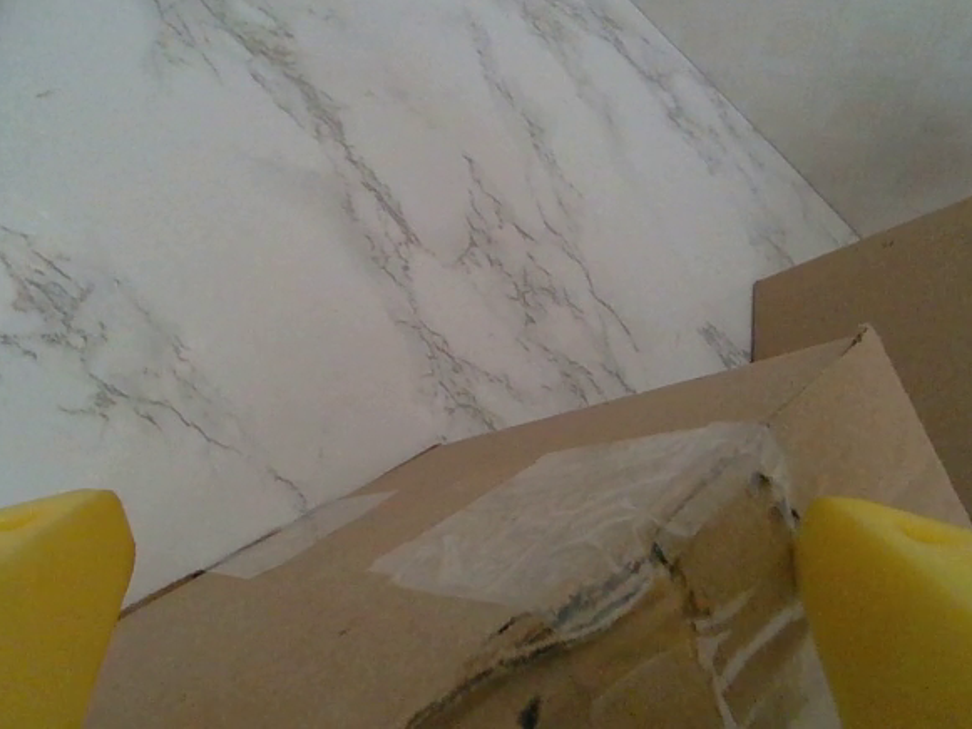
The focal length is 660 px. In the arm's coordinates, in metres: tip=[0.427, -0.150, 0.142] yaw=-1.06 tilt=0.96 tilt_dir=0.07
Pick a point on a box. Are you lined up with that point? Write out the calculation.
Box: at (409, 607)
Where the gripper would land if lowered straight down: (238, 533)
Offset right in the image ~ -0.005 m (as if seen from straight overhead; perspective puts the point's pixel right of the landing spot)
Offset up in the image ~ -0.011 m
Image right, in the arm's axes = (cos(yaw), sin(yaw)) = (cos(-1.06), sin(-1.06)) = (0.489, -0.872)
Image up, in the arm's axes = (-sin(yaw), cos(yaw)) = (0.872, 0.489)
Move = offset right * image right + offset up * image up = -0.005 * (0.489, -0.872) + (-0.011) * (0.872, 0.489) = (-0.012, -0.001) m
New position = tip + move = (0.427, -0.150) + (-0.012, -0.001) = (0.415, -0.151) m
Length of the move = sqrt((-0.012)**2 + (-0.001)**2) = 0.012 m
Lined up (within 0.02 m)? 0.012 < 0.02, so yes
